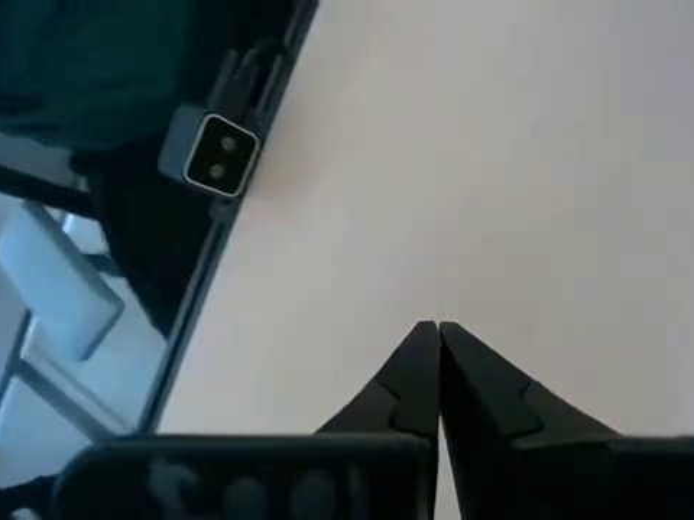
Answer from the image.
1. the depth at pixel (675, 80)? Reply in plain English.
The camera sees pixel (675, 80) at a depth of 0.19 meters.
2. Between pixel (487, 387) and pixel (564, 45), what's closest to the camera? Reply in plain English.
Looking at pixel (487, 387) and pixel (564, 45), the camera sits closer to pixel (487, 387).
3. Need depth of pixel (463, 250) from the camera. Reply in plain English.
The distance between the lens and pixel (463, 250) is 0.22 meters.
